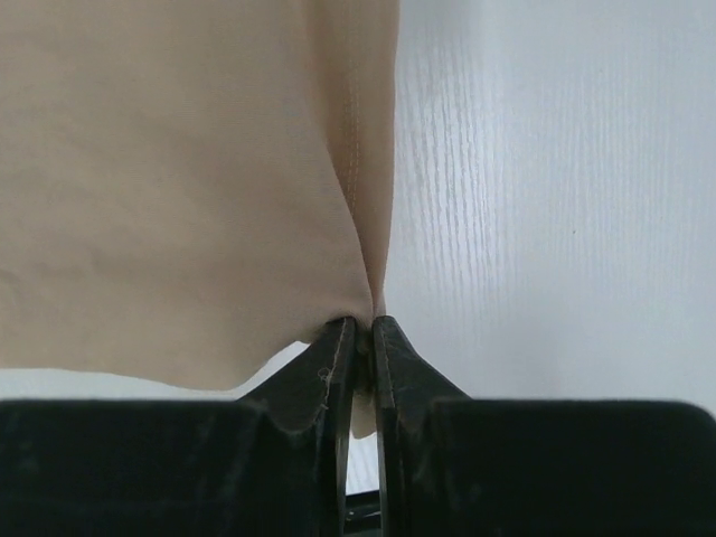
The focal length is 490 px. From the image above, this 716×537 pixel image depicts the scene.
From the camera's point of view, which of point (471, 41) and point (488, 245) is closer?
point (471, 41)

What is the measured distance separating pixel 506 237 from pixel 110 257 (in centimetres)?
19.1

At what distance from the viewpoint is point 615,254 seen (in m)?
0.256

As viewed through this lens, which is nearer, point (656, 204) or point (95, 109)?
point (95, 109)

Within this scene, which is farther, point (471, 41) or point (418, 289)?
point (418, 289)

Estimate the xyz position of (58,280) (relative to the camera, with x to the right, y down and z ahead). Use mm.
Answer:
(-138, 5, 226)

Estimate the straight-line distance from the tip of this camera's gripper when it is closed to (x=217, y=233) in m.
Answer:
0.090

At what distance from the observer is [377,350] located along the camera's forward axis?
11.1 cm

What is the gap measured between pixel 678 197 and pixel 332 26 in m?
0.199

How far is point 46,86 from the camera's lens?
198 millimetres

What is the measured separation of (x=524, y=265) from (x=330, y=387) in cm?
19.5

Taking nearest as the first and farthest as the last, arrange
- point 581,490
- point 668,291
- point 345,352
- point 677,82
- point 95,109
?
point 581,490, point 345,352, point 95,109, point 677,82, point 668,291

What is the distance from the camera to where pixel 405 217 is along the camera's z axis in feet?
0.802

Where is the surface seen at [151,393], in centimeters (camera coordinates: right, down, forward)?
(-11.4, 6.9, 27.0)

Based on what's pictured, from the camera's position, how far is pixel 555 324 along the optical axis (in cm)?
26.9

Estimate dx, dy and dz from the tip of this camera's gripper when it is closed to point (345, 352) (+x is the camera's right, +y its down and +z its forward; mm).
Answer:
(-5, 2, -41)

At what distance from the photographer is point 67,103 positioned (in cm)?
19.9

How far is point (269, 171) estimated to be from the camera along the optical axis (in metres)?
0.194

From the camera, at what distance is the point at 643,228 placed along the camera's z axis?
0.827ft

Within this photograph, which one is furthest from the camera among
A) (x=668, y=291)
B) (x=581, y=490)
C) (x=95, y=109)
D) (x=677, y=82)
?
(x=668, y=291)

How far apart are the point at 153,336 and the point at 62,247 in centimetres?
5.6

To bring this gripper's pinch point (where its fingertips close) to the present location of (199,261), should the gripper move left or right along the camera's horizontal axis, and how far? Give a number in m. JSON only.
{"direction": "left", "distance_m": 0.070}

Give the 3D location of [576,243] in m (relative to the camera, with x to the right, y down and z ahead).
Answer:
(0.117, -0.013, 0.253)

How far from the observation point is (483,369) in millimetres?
276

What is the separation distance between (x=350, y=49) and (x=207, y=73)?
57mm

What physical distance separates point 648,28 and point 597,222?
0.305 ft

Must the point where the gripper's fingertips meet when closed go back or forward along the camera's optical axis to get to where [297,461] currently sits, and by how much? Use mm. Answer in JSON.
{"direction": "back", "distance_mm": 102}
